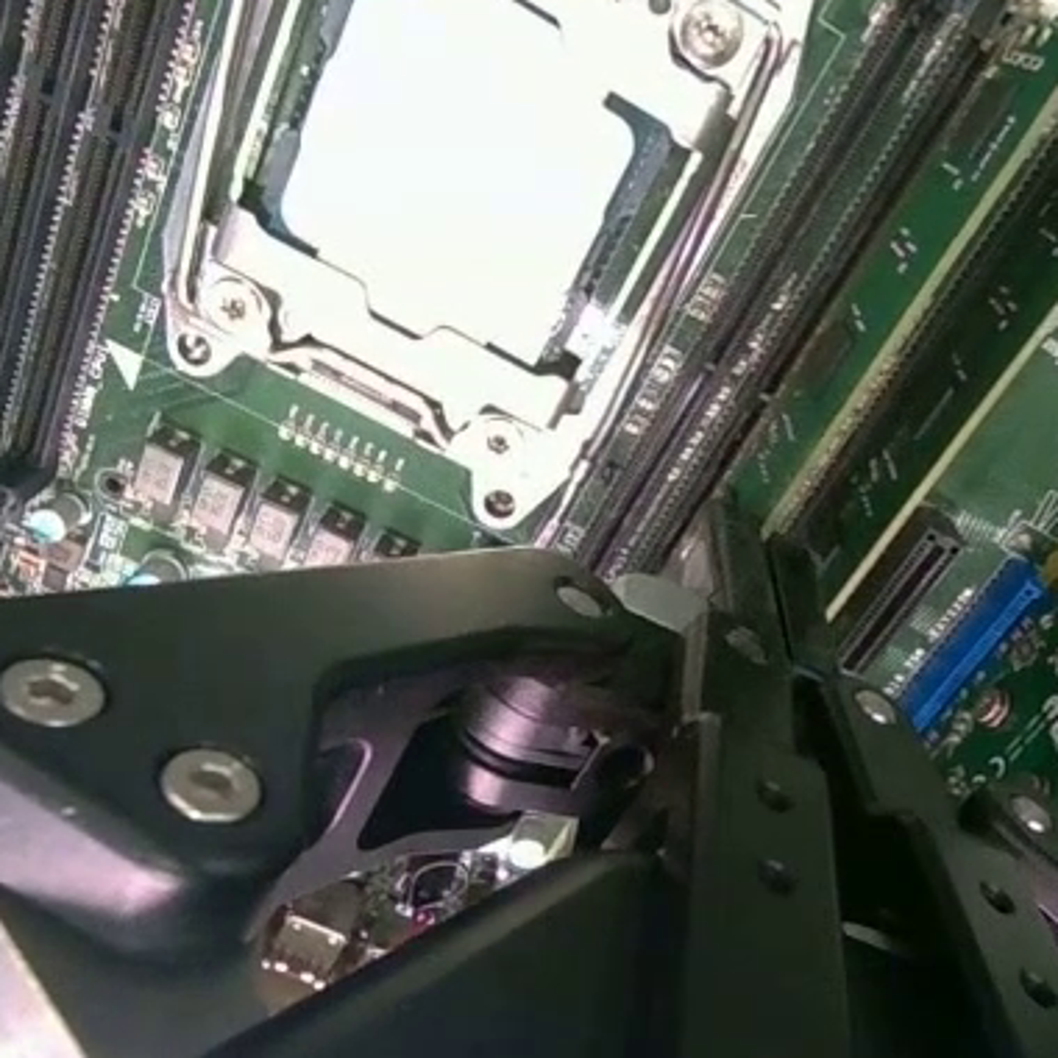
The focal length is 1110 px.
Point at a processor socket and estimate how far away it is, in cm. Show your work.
Position in the image: (491, 165)
Edge pixels: (263, 50), (692, 270)
Apparent size = sqrt((692 - 263)**2 + (270 - 50)**2) = 482 px
Physical size ~ 6.8 cm
Distance from the camera = focal length * physical size / apparent size = 1110 * 6.8 / 482 = 15.7 cm
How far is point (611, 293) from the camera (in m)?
0.17
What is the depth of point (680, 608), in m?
0.14
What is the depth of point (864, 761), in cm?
12.1
